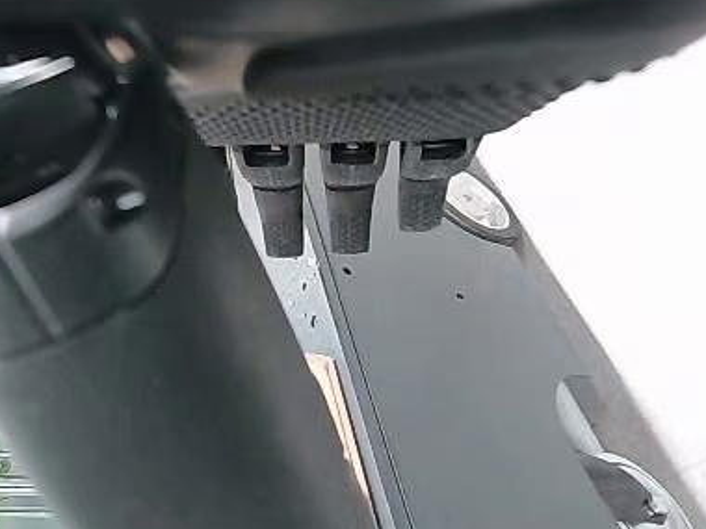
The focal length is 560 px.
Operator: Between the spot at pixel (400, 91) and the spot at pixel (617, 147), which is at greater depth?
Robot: spot at pixel (617, 147)
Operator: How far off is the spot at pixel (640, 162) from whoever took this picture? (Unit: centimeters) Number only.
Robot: 75.1
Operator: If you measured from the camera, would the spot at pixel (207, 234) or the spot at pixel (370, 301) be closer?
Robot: spot at pixel (207, 234)
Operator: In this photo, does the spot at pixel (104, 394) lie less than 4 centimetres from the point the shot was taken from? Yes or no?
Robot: no
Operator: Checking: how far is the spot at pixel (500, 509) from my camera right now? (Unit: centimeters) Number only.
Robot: 46.1
